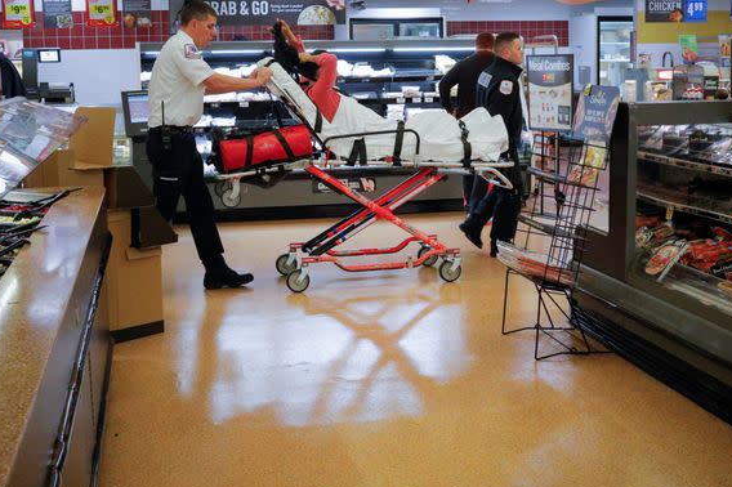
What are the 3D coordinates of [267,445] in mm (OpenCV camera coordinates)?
(-410, 839, 4176)

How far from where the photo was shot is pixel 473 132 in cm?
686

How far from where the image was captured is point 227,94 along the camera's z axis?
34.9 ft

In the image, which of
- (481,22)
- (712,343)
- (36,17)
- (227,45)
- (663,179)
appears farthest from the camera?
(481,22)

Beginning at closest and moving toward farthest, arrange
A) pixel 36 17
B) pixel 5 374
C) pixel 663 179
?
pixel 5 374
pixel 663 179
pixel 36 17

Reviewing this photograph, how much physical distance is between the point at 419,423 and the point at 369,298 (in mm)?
2392

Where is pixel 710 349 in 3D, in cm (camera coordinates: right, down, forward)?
(146, 45, 425)

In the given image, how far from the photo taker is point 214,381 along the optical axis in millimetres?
4991

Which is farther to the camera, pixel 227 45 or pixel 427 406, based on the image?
pixel 227 45

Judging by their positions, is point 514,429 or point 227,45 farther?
point 227,45

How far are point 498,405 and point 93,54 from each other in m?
11.2

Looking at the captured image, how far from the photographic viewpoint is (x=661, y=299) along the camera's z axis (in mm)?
4809

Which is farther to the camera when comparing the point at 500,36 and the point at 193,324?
the point at 500,36

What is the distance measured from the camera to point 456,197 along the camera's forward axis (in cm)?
1048

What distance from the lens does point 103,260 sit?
15.6ft

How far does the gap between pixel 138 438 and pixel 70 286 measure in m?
1.42

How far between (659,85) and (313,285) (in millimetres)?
5025

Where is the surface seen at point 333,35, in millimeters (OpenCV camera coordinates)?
(-519, -3294, 16143)

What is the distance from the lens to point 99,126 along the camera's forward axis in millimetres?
5927

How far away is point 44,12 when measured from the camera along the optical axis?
13.2m

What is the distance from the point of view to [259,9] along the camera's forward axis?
1186 centimetres

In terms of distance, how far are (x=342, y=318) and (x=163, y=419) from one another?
1.93 m

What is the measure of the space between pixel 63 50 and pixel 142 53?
417 centimetres
